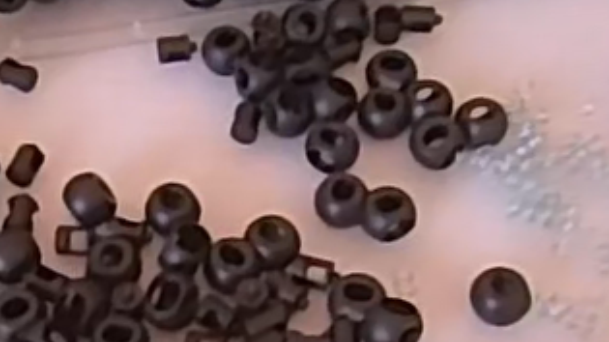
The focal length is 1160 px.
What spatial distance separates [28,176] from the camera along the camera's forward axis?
38.1cm

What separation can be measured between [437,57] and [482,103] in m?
0.028

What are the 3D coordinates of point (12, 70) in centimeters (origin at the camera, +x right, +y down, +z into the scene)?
(-10.4, -3.6, 40.7)

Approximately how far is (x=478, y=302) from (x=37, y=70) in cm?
17.6

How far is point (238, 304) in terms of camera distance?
34.9 centimetres

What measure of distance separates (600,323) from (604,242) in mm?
30

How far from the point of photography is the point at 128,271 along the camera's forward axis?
13.90 inches

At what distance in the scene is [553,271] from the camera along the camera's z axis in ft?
1.196

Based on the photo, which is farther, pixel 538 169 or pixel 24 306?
pixel 538 169

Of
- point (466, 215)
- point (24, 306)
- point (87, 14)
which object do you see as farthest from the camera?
point (87, 14)

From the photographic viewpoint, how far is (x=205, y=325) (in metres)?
0.347

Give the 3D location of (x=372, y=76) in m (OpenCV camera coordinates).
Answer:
(0.023, -0.033, 0.410)

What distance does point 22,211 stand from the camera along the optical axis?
37.0cm

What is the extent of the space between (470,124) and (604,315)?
79 millimetres

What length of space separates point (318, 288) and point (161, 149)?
78mm

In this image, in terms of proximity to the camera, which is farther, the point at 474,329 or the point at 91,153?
the point at 91,153

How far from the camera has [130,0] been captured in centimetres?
42.8

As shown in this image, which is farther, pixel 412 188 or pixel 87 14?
pixel 87 14

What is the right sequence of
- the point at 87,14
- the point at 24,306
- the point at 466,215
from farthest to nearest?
1. the point at 87,14
2. the point at 466,215
3. the point at 24,306

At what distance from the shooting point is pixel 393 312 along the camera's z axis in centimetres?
34.1

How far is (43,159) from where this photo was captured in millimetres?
386

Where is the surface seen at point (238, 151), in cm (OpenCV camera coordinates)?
(-2.2, -0.7, 39.3)

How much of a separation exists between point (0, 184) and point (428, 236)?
141mm
